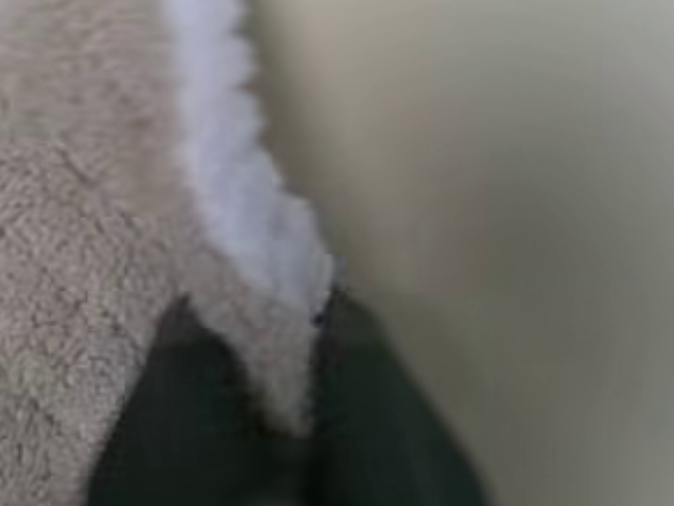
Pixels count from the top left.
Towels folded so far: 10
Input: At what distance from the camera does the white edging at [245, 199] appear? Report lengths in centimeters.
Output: 10.8 centimeters
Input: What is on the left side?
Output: Fuzzy beige-grey fabric
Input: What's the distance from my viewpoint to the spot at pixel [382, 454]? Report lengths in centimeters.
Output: 9.2 centimeters
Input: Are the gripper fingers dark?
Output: Yes, the gripper fingers are dark.
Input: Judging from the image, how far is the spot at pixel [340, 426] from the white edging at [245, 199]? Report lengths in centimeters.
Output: 2.9 centimeters
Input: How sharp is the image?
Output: Blurry and low resolution
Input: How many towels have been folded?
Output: 10 towels have been folded so far.
